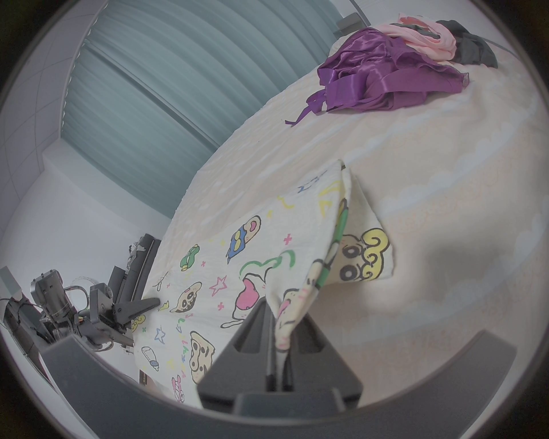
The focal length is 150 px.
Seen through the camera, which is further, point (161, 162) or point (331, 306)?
point (161, 162)

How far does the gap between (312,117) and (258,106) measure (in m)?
1.225

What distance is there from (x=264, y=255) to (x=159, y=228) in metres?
2.598

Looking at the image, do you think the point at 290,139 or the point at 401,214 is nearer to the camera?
the point at 401,214

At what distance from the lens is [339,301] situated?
86mm

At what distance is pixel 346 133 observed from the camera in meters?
0.162

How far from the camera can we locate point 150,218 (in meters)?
1.898

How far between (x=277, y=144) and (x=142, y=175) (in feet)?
7.180

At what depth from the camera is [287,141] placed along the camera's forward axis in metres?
0.263

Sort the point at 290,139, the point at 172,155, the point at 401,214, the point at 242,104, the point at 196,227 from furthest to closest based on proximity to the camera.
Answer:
the point at 172,155, the point at 242,104, the point at 196,227, the point at 290,139, the point at 401,214

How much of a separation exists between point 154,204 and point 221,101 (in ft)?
6.002

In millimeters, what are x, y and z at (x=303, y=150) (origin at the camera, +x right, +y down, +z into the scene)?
(44, -104, 208)

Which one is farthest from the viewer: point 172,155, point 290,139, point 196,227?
point 172,155

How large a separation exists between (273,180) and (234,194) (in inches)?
4.56

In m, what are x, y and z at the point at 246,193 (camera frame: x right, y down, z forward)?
(-0.049, -0.047, 0.258)

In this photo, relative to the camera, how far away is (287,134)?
0.284 meters

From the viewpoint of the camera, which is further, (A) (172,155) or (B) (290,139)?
(A) (172,155)

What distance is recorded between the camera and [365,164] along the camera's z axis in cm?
12.3

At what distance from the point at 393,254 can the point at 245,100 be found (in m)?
1.514

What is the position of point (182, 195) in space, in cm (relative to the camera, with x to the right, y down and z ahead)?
(-125.8, -33.3, 182.8)

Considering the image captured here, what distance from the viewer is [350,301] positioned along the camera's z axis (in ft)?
0.267

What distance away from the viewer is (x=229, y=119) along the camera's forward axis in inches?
47.35

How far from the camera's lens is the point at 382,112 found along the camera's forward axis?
0.443 feet
